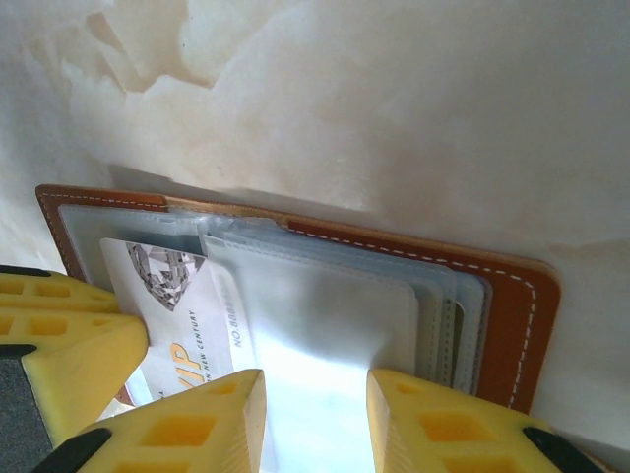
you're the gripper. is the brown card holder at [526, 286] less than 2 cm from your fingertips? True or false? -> False.
